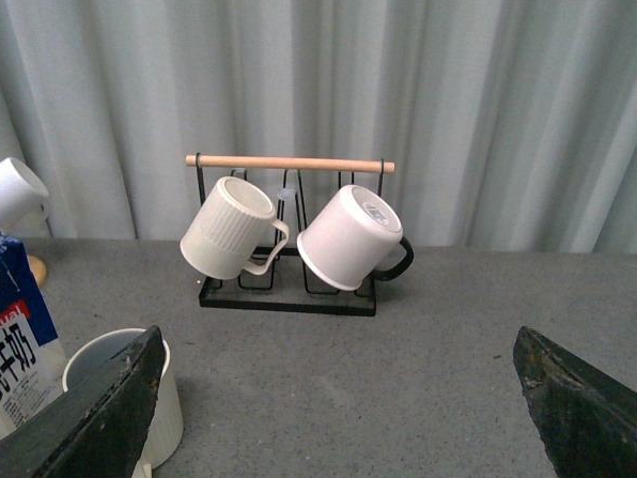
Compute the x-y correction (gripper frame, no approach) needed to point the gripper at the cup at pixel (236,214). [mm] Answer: left by 72 millimeters, down by 134 millimeters
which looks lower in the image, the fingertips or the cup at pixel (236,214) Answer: the fingertips
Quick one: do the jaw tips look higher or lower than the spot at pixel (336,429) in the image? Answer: higher
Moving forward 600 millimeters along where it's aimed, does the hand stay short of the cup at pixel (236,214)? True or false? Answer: false
